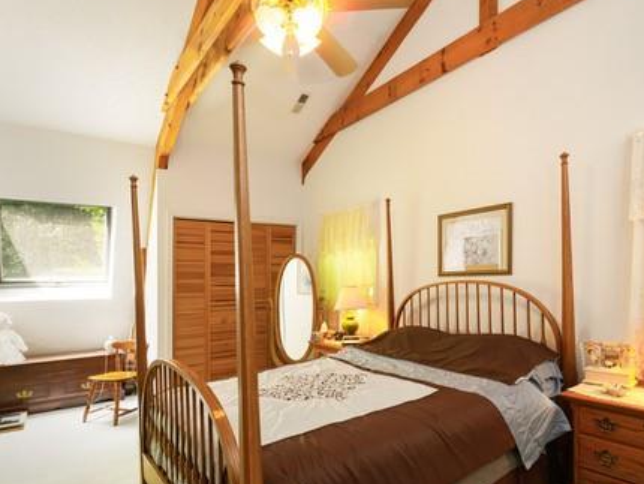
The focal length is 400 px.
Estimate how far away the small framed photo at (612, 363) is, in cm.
221.9
